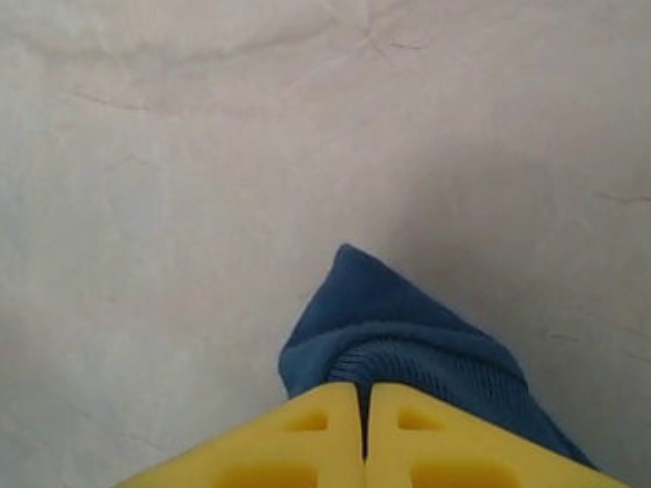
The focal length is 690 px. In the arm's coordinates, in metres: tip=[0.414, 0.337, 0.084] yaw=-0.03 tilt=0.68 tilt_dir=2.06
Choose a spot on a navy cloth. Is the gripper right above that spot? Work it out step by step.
Navy cloth: at (464, 371)
Going straight down, the gripper lands at: (471, 353)
Error right in the image ≈ 0.006 m
Error up in the image ≈ 0.002 m
Image right, in the arm's axes = (cos(yaw), sin(yaw)) = (cos(-0.03), sin(-0.03)) = (1.000, -0.030)
Image up, in the arm's axes = (-sin(yaw), cos(yaw)) = (0.030, 1.000)
Move = error right * image right + error up * image up = 0.006 * (1.000, -0.030) + 0.002 * (0.030, 1.000) = (0.006, 0.002) m
New position = tip + move = (0.414, 0.337) + (0.006, 0.002) = (0.420, 0.339) m
Distance to move = sqrt(0.006^2 + 0.002^2) = 0.006 m
Lined up (within 0.02 m)? 0.006 < 0.02, so yes
